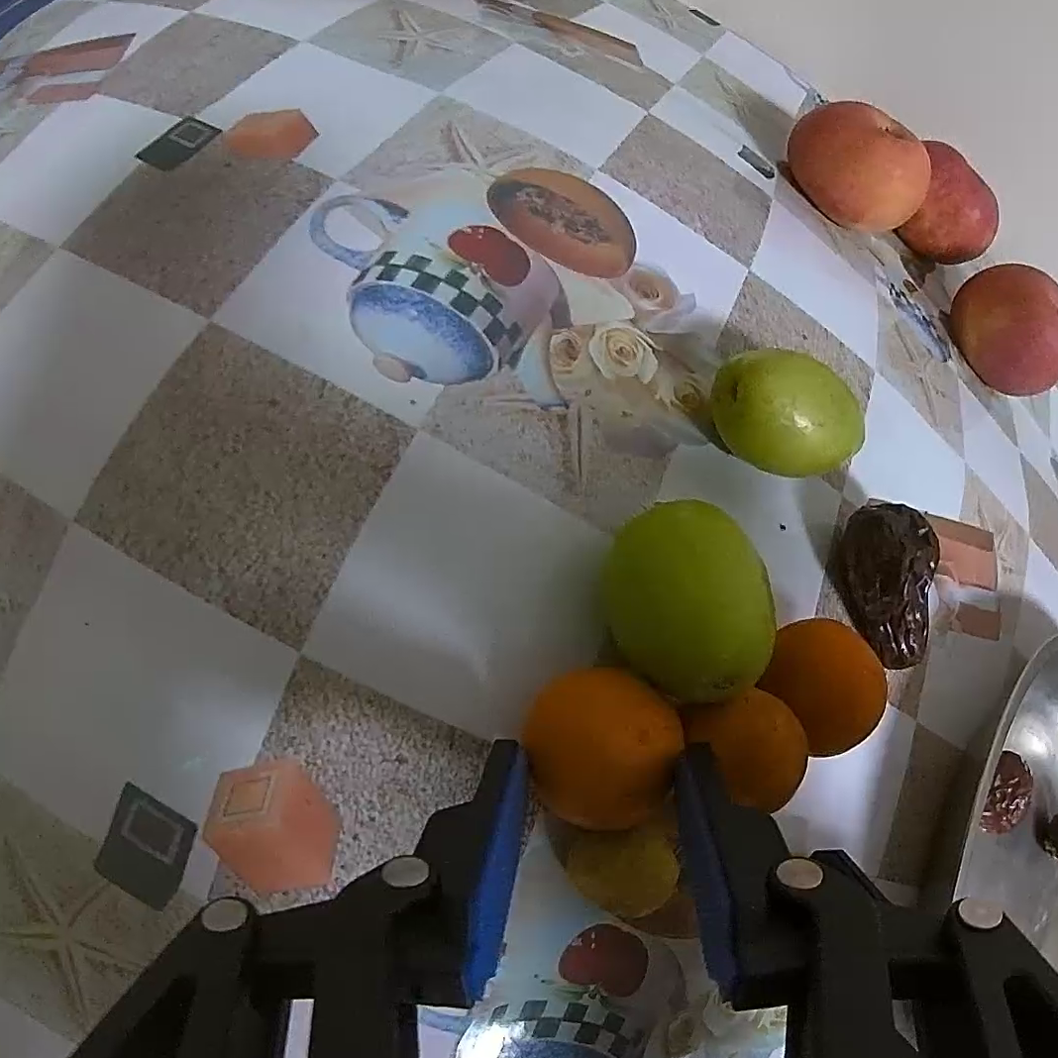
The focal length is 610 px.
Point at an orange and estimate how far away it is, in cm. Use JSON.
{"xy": [602, 742], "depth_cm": 11.8}
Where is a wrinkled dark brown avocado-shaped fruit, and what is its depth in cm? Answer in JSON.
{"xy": [889, 550], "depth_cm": 17.2}
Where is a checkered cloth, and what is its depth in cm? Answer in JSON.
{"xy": [239, 546], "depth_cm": 11.9}
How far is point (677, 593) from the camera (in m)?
0.124
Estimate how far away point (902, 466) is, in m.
0.216
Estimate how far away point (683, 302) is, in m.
0.184
